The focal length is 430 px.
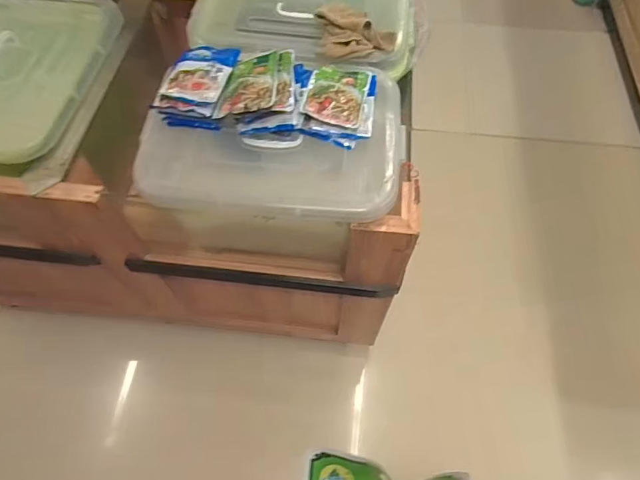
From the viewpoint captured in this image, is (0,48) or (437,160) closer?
(0,48)

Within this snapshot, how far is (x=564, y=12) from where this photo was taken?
2132 millimetres

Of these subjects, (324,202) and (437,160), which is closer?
(324,202)

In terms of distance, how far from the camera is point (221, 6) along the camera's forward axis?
91.1cm

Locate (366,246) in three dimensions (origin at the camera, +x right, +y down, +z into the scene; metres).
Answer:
(0.085, 0.012, 0.782)

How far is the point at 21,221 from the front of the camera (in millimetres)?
900

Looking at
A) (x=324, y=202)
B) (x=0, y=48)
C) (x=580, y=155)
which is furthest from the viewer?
(x=580, y=155)

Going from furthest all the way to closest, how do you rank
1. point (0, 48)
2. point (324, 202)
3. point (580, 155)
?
point (580, 155) → point (0, 48) → point (324, 202)

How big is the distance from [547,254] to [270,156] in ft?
4.97

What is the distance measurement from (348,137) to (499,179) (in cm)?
124.4

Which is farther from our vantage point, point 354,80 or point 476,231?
point 476,231

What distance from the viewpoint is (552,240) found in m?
1.82

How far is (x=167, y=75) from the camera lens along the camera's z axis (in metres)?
0.78

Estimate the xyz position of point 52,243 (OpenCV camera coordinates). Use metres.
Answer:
(-0.613, 0.008, 0.980)

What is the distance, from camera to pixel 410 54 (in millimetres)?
897

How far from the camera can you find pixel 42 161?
782 mm

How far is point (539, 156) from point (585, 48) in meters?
0.54

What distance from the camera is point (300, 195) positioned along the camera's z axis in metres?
0.76

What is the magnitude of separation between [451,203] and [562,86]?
2.505ft

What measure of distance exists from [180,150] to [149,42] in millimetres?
489

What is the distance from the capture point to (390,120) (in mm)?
769

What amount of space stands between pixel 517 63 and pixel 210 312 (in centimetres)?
174.2

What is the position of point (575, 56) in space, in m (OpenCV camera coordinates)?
(1.112, -0.800, 1.858)
